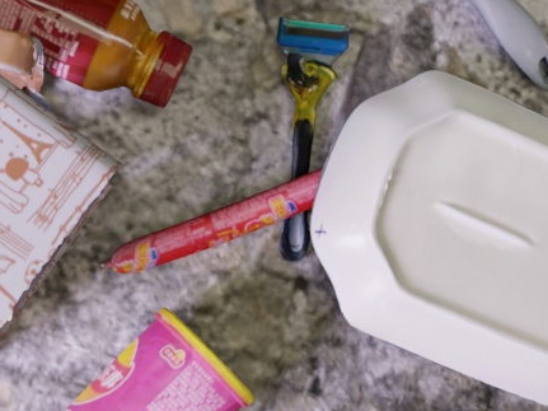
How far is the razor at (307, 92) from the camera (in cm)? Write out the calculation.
Opposite edges: (319, 22), (285, 259)
Physical span parallel to the image plane ≈ 14.1 cm
Span in the image = √((319 − 285)² + (259 − 22)²) = 239 px
Focal length ≈ 1170 px
Distance = focal length × physical span / span in the image = 1170 × 14.1 / 239 = 69.0 cm
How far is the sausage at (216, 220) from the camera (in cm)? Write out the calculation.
Opposite edges: (110, 267), (318, 187)
Physical span parallel to the image plane ≈ 12.7 cm
Span in the image = √((318 − 110)² + (267 − 187)²) = 223 px
Distance = focal length × physical span / span in the image = 1170 × 12.7 / 223 = 66.6 cm
